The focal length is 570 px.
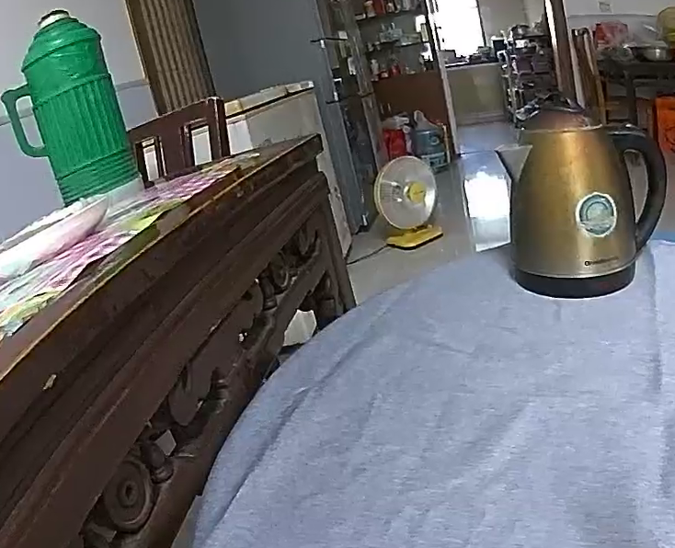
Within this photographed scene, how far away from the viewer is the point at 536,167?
59.6 cm

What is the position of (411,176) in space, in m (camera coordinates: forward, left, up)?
(2.622, -0.331, 0.467)

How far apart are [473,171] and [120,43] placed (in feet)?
8.43

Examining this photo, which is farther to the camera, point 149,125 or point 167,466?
point 149,125

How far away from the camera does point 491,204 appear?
312.0 cm

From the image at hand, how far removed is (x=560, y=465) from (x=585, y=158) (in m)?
0.36

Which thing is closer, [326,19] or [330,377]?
[330,377]

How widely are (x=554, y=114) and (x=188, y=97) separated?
2.39 meters

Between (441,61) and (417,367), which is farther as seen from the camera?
(441,61)

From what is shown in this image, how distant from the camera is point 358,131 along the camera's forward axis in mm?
3258

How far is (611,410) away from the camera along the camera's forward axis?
16.29 inches

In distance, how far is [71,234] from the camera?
590 mm

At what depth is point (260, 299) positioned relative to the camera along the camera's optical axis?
0.68 m

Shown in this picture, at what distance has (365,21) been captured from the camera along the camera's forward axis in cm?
427.6

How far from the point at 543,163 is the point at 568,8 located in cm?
419.0

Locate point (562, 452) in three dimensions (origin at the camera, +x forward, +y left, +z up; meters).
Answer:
(0.384, -0.169, -0.130)

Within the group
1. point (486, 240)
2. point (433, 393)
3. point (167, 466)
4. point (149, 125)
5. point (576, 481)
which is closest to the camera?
point (576, 481)

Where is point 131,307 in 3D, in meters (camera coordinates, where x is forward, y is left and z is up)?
(0.431, 0.163, -0.019)

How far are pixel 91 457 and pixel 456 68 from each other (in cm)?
503.0

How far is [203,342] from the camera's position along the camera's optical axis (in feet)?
1.75

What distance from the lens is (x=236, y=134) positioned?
1.65 metres

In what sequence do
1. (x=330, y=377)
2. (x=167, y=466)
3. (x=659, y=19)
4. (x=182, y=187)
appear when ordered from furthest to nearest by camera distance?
(x=659, y=19)
(x=182, y=187)
(x=330, y=377)
(x=167, y=466)

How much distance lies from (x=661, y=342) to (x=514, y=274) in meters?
0.23
